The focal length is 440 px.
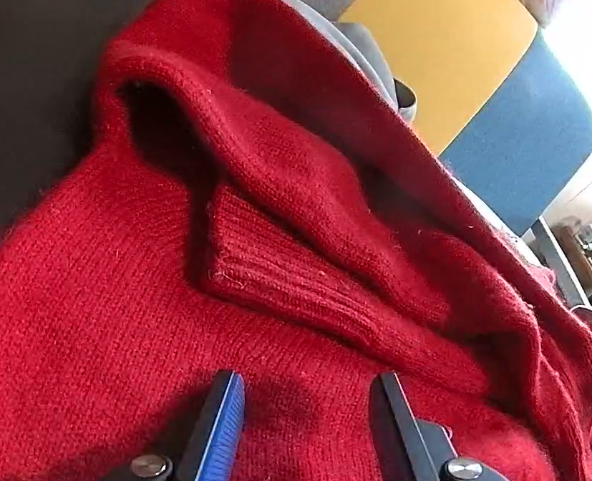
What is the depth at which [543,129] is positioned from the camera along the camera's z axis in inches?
38.01

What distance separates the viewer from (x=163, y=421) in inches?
3.95

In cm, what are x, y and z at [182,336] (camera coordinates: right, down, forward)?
(-3.2, 2.7, 12.0)

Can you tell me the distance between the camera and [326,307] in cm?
15.1

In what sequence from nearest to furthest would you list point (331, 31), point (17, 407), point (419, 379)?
point (17, 407), point (419, 379), point (331, 31)

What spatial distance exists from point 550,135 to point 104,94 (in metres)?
1.117

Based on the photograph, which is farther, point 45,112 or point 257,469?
point 45,112

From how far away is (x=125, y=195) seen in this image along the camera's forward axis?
140 mm

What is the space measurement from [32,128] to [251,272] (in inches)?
4.00

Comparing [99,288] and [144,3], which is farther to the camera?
[144,3]

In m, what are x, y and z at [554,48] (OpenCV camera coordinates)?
(0.673, -0.516, 0.939)

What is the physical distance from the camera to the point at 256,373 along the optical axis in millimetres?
126

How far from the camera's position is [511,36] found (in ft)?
2.824

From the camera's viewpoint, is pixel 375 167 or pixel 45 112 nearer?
pixel 45 112

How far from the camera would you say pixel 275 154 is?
17.1cm

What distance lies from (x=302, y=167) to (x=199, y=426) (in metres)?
0.115

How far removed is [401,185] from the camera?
0.699 ft

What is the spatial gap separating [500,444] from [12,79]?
0.866 ft

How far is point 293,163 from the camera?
0.175 m

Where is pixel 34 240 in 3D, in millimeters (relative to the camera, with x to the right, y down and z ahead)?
(-74, -1, 109)

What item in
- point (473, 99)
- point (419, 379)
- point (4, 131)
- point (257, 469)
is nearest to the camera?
point (257, 469)

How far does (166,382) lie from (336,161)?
129 mm

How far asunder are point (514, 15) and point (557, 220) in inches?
33.18
